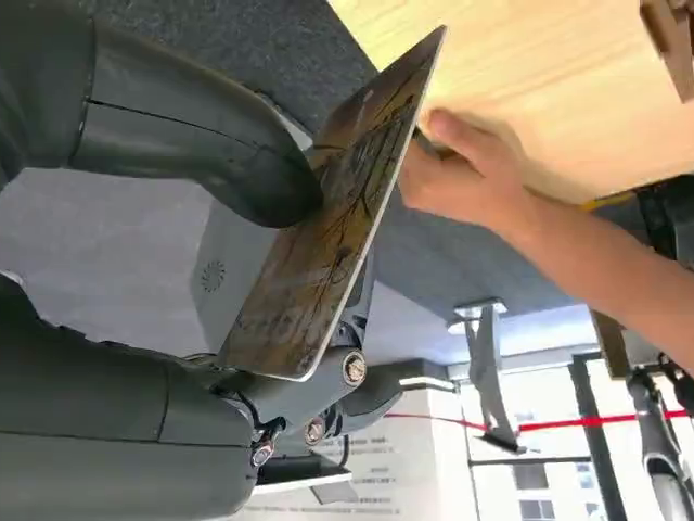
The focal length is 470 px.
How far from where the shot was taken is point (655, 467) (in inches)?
66.42

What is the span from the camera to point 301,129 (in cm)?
147.5

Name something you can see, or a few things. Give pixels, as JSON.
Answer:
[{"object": "card", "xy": [337, 207]}]

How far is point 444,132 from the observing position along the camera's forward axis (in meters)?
0.38

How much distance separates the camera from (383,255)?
254.7 centimetres

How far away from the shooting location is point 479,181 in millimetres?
425

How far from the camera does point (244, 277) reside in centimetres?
117.1

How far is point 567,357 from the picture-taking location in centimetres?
570.4

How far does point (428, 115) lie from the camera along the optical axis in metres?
0.38
